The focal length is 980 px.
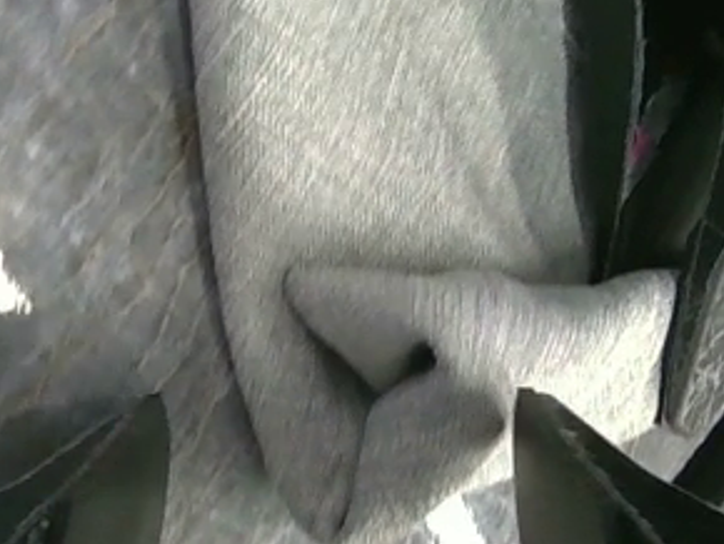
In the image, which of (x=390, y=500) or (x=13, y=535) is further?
(x=390, y=500)

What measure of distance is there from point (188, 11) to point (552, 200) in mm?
94

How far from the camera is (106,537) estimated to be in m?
0.109

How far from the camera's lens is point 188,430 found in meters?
0.158

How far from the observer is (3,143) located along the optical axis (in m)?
0.134

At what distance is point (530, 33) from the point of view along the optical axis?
20.1 centimetres

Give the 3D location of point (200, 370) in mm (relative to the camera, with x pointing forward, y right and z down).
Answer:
(159, -26, 16)

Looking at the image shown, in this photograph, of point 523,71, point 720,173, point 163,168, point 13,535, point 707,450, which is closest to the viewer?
point 13,535

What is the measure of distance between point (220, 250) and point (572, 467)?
70mm

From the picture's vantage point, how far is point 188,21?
0.152m

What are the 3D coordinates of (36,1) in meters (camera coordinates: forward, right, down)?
(0.135, -0.045, -0.037)

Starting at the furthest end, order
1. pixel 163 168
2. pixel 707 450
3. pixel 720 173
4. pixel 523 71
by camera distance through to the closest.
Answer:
pixel 707 450 > pixel 523 71 > pixel 720 173 > pixel 163 168

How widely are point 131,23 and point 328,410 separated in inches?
2.71

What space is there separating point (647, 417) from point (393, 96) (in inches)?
3.43

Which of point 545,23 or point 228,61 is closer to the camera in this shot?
point 228,61

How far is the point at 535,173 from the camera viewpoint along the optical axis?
0.206 metres

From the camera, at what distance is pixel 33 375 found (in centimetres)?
13.9

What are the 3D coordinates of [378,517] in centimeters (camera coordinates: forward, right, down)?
(15.8, 0.3, 4.0)

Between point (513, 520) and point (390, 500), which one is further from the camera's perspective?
point (513, 520)

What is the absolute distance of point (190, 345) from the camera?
15.7 cm

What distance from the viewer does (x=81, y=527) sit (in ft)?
0.324

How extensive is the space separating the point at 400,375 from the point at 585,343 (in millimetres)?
36

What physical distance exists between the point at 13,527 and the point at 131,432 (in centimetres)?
3.4
